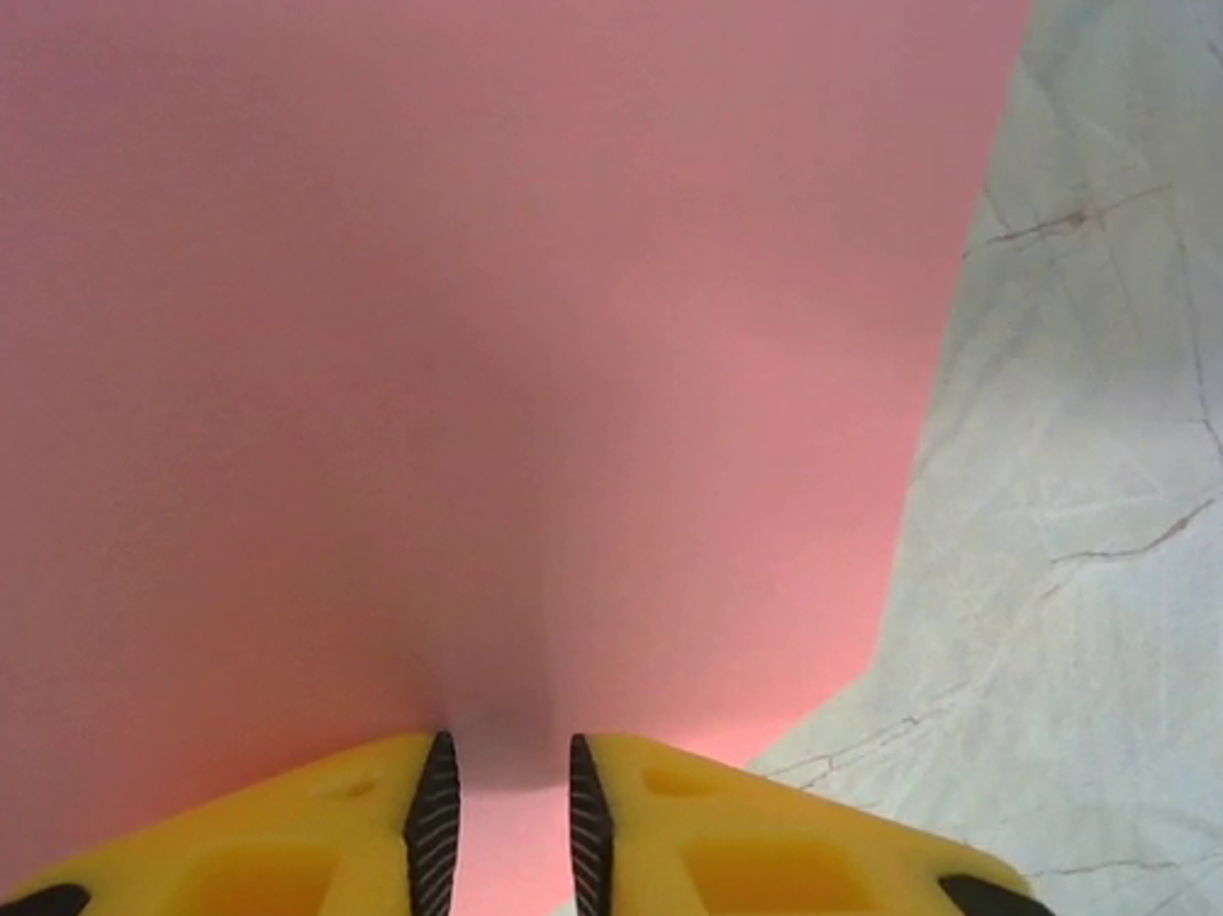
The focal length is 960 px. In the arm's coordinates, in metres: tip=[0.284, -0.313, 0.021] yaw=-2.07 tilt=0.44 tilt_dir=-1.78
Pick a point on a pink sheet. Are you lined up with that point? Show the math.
Pink sheet: pixel (376, 269)
Going straight down, the gripper lands at: (495, 763)
Offset right in the image ≈ -0.010 m
Offset up in the image ≈ 0.050 m
Image right, in the arm's axes = (cos(yaw), sin(yaw)) = (cos(-2.07), sin(-2.07)) = (-0.479, -0.878)
Image up, in the arm's axes = (-sin(yaw), cos(yaw)) = (0.878, -0.479)
Move = offset right * image right + offset up * image up = -0.010 * (-0.479, -0.878) + 0.050 * (0.878, -0.479) = (0.049, -0.015) m
Goal = tip + move = (0.284, -0.313) + (0.049, -0.015) = (0.333, -0.328) m
Length of the move = sqrt(0.049^2 + (-0.015)^2) = 0.051 m
Lined up (within 0.02 m)? 0.051 >= 0.02, so no
